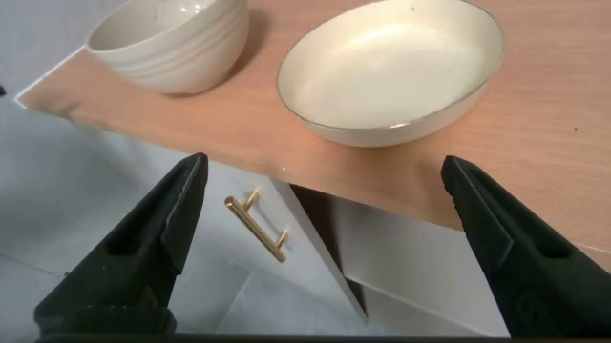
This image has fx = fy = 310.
Prompt: Can you tell how far the shallow cream plate at (391, 67) is from the camera? Answer in a sentence.
Response: It's 22.7cm away.

Prompt: the depth at the surface at (242, 235)? Tell me briefly.
Response: Looks like 55.1cm.

Prompt: What's the depth of the deep cream bowl at (173, 38) in this frame? Tell me briefly.
Response: 23.6cm from the camera.

Prompt: How far does the camera sit from the surface at (472, 63)? Answer in a sentence.
Response: It's roughly 20.2cm from the lens.

Prompt: Tell me the distance from the viewpoint to the surface at (261, 145). Tell me briefly.
Response: Approximately 21.3cm.

Prompt: The surface at (493, 58) is less than 29cm from camera, true?
Response: yes

Prompt: Checking: how far is the surface at (513, 25) from my camera right now? Tell me briefly.
Response: 22.0cm.

